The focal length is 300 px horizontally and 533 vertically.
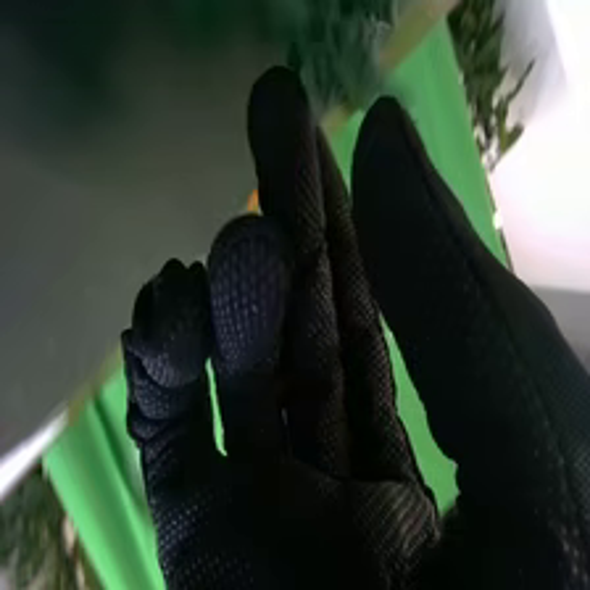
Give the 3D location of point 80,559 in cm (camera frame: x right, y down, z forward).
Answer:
(-197.6, 136.4, 267.8)

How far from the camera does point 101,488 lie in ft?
3.98

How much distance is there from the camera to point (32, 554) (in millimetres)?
2392

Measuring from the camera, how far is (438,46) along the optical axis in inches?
44.20

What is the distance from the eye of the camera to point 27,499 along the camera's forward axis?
2338 millimetres

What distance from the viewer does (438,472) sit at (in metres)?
1.36

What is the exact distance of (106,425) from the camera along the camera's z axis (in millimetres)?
1215

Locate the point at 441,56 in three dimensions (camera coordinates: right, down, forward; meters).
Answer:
(0.547, -0.508, 1.129)

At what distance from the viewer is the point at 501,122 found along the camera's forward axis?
2023mm

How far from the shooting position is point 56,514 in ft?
8.25

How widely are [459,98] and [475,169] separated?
0.17m

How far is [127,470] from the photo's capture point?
1.23m

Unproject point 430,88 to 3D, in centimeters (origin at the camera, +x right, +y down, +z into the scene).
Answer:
(52.2, -45.3, 116.4)
